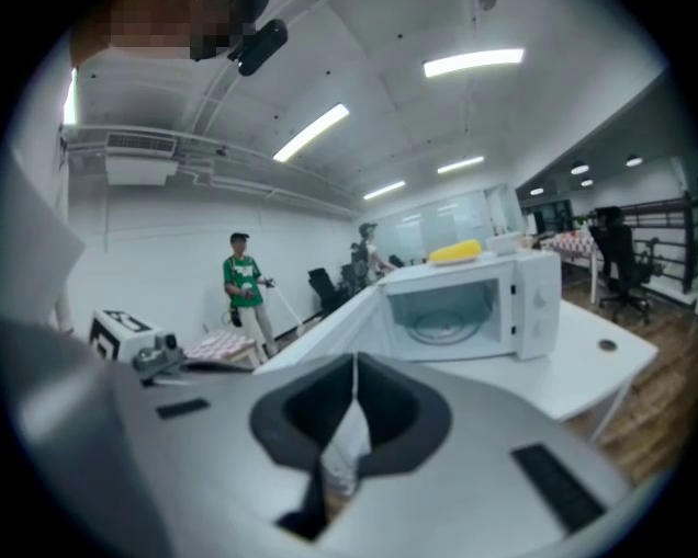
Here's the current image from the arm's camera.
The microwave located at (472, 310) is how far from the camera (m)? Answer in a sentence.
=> In camera coordinates, the microwave located at (472, 310) has a depth of 0.505 m.
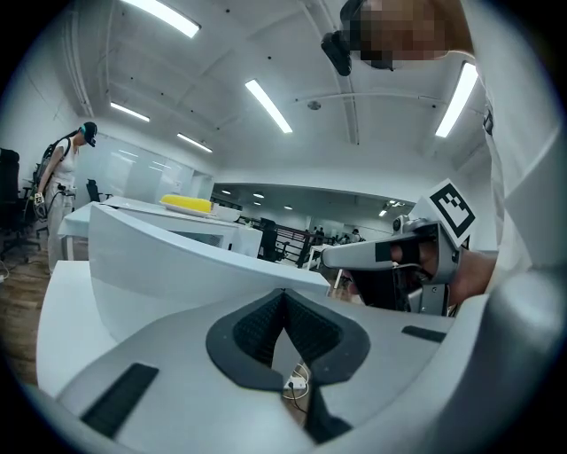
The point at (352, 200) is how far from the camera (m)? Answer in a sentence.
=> In camera coordinates, the point at (352, 200) has a depth of 4.792 m.
